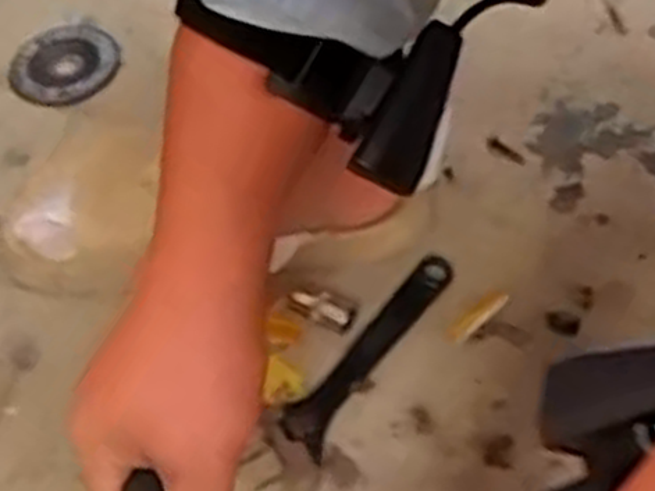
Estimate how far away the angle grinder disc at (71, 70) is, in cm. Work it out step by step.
Endpoints: (9, 64), (121, 63)
True size ~ 9.1 cm
Size in pixels = sqrt((121 - 9)**2 + (64 - 63)**2) = 112 px
Focal length ~ 1070 px
Depth = focal length * true size / size in pixels = 1070 * 9.1 / 112 = 86.9 cm
